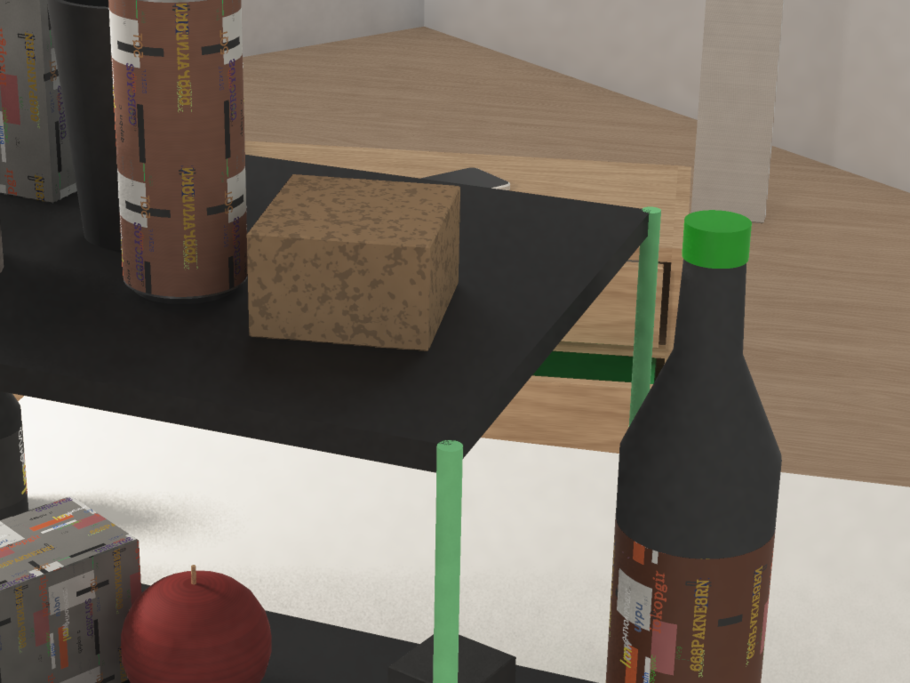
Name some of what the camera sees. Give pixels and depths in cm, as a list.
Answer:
- box (354, 262): 76.5 cm

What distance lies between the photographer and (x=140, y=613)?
98.9cm

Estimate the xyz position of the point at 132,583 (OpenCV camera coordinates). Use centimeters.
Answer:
(-16.9, 12.7, 102.3)

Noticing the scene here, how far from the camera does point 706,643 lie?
91.3cm

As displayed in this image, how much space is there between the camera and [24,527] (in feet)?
3.361

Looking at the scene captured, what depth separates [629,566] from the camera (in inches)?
36.09

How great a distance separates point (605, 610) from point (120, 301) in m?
0.432

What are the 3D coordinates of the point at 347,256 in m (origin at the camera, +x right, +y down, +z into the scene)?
(-0.042, -0.033, 0.764)

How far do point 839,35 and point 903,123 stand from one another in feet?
0.735

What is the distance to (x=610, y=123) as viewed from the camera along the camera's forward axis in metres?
4.150

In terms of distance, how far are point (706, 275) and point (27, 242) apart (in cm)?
30.6

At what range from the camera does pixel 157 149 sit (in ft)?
2.578

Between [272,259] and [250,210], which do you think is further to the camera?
[250,210]

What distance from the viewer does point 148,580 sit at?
1.162 m

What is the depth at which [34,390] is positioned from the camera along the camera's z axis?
0.756m

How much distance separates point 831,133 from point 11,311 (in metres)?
3.245

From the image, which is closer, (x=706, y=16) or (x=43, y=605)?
(x=43, y=605)
